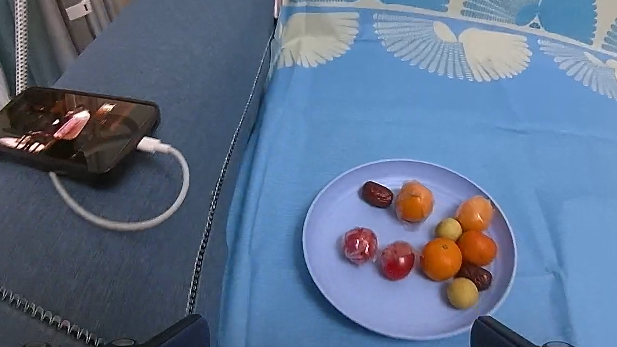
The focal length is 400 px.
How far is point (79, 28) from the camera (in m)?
0.624
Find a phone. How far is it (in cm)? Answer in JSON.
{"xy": [77, 134], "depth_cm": 23.7}
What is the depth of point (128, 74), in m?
0.307
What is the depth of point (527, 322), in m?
0.334
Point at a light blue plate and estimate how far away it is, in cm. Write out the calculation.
Position in the image: (410, 308)
Endpoints: (305, 218), (512, 280)
Size in the image = √((512 − 305)² + (280 − 218)²) = 216 px
True size ≈ 20.0 cm
Distance = focal length × true size / size in the image = 400 × 20.0 / 216 = 37.0 cm
